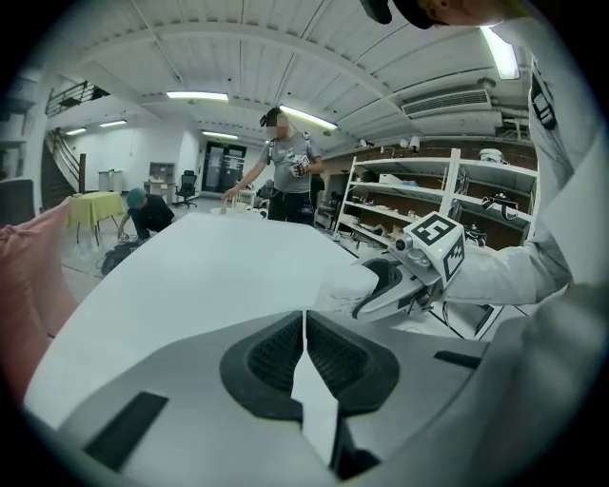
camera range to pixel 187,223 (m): 0.45
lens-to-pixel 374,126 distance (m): 2.75
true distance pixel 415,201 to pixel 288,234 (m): 2.76
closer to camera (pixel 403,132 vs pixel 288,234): pixel 288,234
